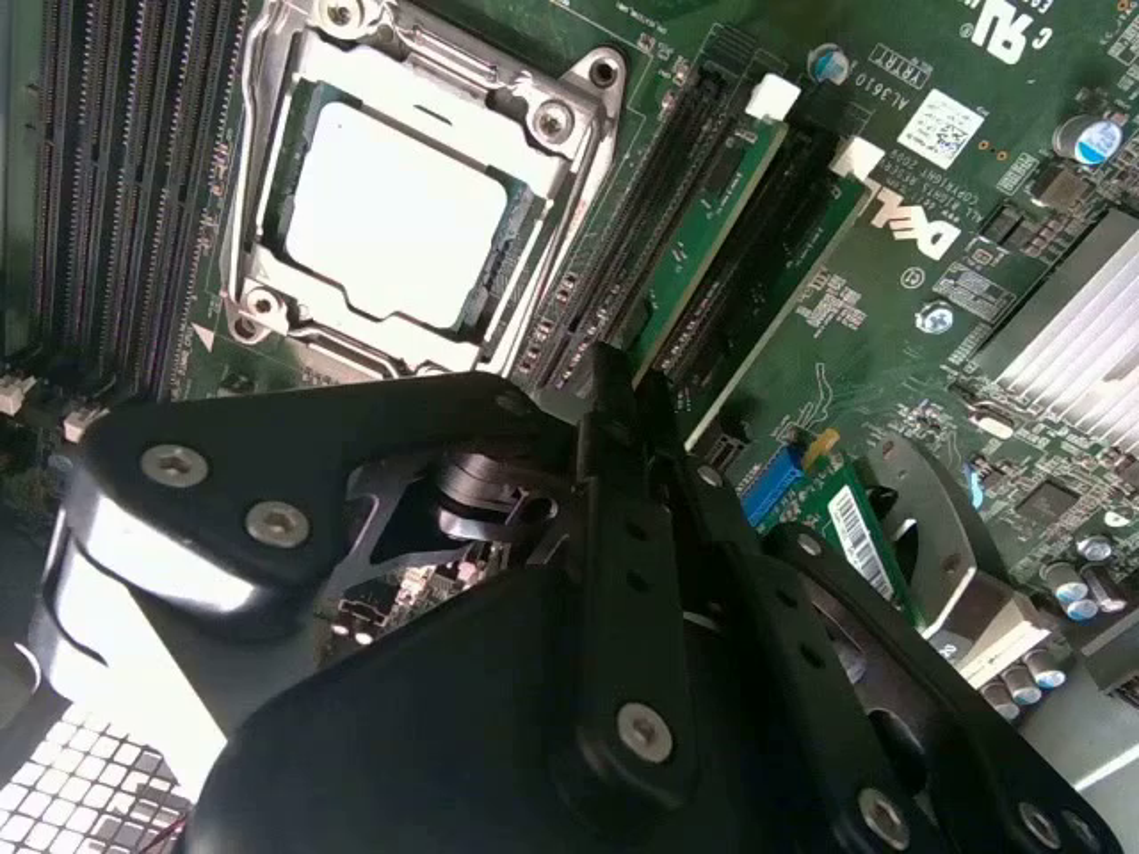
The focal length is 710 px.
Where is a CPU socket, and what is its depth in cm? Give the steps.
Position in the image: (420, 173)
Endpoints: (241, 156), (576, 231)
Apparent size = √((576 - 241)² + (231 - 156)²) = 343 px
Actual size ≈ 7.7 cm
Depth = focal length · actual size / apparent size = 710 · 7.7 / 343 = 15.9 cm
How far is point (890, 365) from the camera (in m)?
0.17
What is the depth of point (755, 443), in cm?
18.7
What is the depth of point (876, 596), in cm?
11.5
